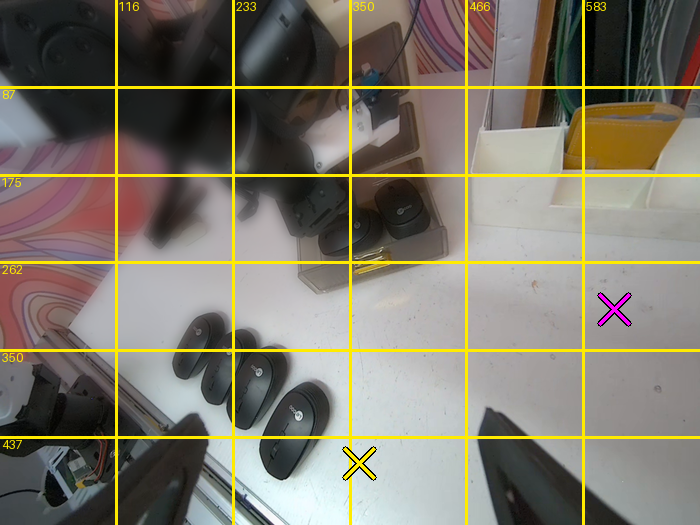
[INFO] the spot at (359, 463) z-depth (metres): 0.317
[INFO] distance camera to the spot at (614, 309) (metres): 0.307
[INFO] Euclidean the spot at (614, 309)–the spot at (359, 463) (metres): 0.307
